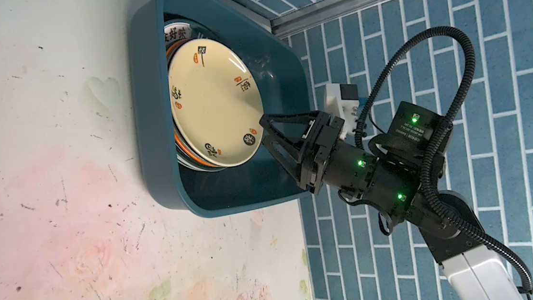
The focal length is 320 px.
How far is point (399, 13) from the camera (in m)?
0.61
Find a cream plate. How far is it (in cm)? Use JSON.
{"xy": [212, 101], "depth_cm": 42.3}
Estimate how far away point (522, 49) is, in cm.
54.0
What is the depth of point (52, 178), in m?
0.28
